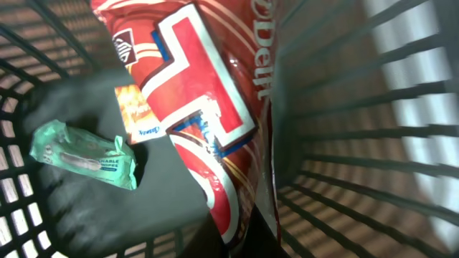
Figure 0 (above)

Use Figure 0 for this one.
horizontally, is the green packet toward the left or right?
left
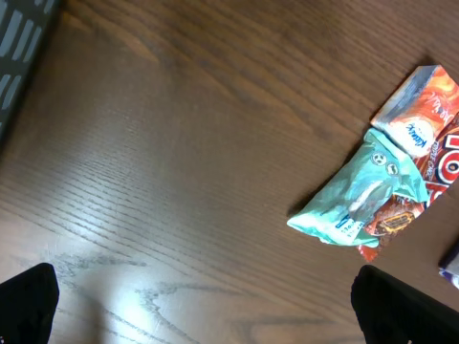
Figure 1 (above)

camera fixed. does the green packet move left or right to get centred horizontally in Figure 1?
left
